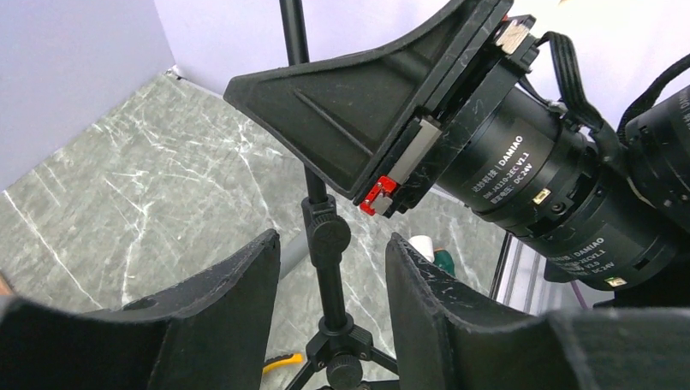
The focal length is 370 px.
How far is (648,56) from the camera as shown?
37.6cm

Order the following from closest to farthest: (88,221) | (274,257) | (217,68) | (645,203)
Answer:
(274,257) → (645,203) → (88,221) → (217,68)

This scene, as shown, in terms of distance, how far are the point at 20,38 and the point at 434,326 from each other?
0.66 metres

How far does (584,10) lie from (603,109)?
0.12 metres

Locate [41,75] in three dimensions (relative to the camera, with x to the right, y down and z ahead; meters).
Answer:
(-0.439, -0.173, 0.532)

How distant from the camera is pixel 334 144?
173 mm

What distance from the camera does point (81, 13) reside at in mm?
544

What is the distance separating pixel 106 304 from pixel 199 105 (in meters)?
0.37

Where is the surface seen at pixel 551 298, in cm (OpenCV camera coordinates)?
(29.9, 15.0, 52.8)

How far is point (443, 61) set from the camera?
14.0cm

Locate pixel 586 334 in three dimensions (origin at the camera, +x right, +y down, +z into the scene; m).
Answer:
(0.022, 0.012, 0.032)

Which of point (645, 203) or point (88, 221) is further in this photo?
point (88, 221)

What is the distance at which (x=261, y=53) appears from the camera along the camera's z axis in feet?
2.02

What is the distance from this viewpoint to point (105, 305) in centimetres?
47.0

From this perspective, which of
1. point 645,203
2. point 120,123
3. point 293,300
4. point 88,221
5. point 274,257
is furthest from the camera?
point 120,123

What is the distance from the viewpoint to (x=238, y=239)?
1.772 ft

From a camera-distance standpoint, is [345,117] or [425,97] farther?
[345,117]

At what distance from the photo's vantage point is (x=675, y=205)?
134 mm

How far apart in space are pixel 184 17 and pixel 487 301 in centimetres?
71.7

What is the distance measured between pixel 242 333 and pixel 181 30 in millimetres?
712

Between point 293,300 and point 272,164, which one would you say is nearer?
point 293,300

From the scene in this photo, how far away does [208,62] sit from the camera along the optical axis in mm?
697

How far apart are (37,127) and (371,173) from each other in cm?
62.4
